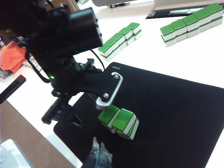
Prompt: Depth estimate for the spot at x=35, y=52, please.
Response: 0.236 meters

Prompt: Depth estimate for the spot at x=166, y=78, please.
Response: 0.402 meters

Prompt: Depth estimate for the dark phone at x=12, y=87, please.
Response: 0.732 meters

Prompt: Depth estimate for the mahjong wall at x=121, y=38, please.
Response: 0.556 meters

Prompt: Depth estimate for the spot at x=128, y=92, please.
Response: 0.426 meters

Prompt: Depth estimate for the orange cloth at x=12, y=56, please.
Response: 0.848 meters

